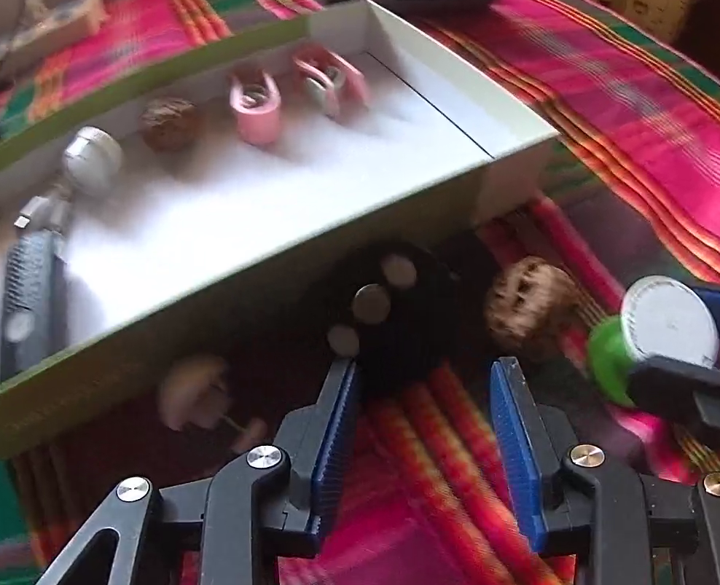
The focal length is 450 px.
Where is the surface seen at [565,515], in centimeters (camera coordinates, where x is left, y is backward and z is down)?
(-3.5, -6.6, 4.0)

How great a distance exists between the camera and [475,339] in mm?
143

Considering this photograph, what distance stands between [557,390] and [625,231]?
0.082 m

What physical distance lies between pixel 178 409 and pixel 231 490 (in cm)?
4.7

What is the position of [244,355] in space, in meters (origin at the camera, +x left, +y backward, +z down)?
(0.038, -0.142, 0.021)

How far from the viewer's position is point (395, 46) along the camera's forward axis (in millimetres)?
213

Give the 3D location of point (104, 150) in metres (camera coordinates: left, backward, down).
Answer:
(0.117, -0.172, -0.060)

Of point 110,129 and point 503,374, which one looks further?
point 110,129

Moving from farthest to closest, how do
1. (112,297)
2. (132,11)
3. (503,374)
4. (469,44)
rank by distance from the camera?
(132,11), (469,44), (112,297), (503,374)

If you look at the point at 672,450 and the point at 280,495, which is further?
the point at 672,450

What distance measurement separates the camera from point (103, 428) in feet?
0.423

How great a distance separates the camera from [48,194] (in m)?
0.173

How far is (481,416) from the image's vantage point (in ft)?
0.422

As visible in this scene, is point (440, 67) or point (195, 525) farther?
point (440, 67)

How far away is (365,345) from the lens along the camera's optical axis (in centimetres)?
12.4

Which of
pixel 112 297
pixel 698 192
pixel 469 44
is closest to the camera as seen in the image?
pixel 112 297

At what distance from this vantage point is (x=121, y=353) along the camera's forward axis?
11.3 centimetres

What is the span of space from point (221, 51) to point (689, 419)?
0.247m

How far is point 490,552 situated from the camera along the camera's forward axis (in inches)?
4.14

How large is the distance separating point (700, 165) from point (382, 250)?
20.0 centimetres

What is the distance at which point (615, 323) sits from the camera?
0.388 ft

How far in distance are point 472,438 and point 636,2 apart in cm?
92.9

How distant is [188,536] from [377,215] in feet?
0.313
